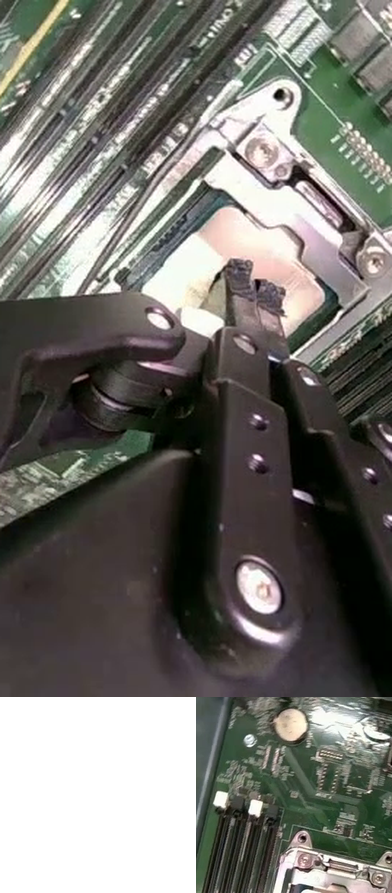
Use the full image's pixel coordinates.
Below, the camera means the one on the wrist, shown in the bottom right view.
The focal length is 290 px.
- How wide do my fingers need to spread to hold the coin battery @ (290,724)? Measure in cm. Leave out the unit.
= 2.1
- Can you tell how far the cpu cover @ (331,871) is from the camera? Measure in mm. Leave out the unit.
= 174
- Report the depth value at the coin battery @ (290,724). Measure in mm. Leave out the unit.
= 173
